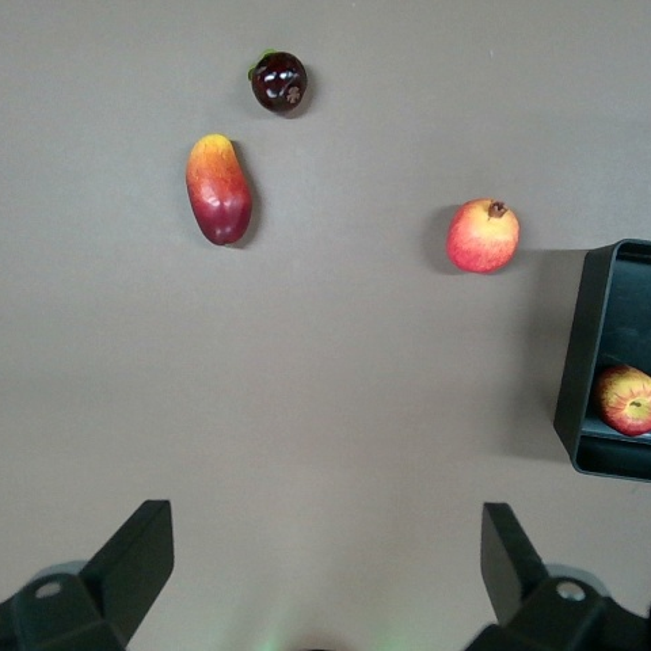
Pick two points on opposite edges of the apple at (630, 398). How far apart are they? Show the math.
Actual size ~ 6.7 cm
Edge pixels: (613, 428), (645, 374)
Apparent size = sqrt((645 - 613)**2 + (428 - 374)**2) = 63 px
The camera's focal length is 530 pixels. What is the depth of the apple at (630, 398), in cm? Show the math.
Distance = focal length * actual size / apparent size = 530 * 6.7 / 63 = 56.4 cm
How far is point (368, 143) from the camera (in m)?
0.60
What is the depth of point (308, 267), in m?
0.63
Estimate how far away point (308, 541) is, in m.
0.69
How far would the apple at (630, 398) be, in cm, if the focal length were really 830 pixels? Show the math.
Distance = focal length * actual size / apparent size = 830 * 6.7 / 63 = 88.3 cm
